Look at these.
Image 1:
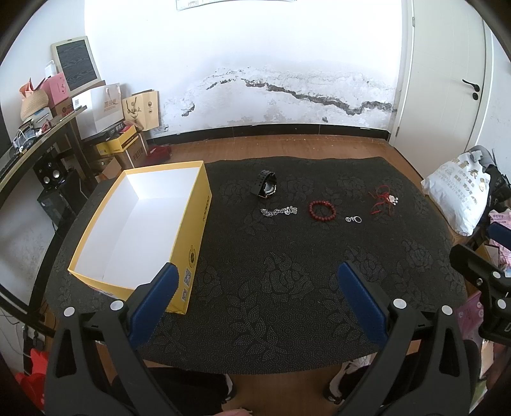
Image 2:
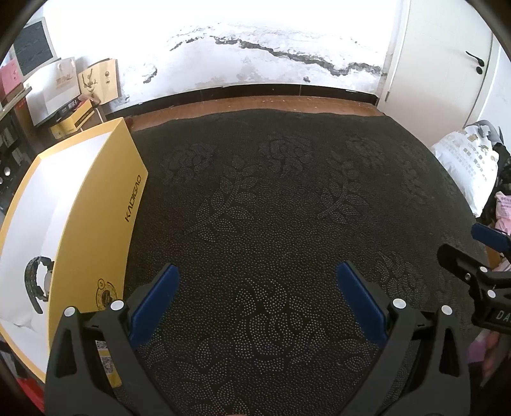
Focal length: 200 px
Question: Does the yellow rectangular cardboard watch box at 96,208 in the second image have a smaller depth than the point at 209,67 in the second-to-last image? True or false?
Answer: true

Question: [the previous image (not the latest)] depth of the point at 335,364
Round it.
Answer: 22 cm

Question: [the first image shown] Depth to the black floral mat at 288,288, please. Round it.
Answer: 32 cm

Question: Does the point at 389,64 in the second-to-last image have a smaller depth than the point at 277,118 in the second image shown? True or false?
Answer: false

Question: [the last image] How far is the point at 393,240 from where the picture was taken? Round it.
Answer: 22 cm

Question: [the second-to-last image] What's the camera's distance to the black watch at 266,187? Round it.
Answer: 48 cm

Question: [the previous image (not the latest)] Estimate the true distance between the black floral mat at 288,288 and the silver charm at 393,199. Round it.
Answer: 39 cm

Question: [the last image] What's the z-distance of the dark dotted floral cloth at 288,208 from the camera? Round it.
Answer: 24 cm

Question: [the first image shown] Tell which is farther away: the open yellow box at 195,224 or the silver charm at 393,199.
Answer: the silver charm

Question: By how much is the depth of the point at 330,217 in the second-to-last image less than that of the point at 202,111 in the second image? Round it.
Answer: 82 cm

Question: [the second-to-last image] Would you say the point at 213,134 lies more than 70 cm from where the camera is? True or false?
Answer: true

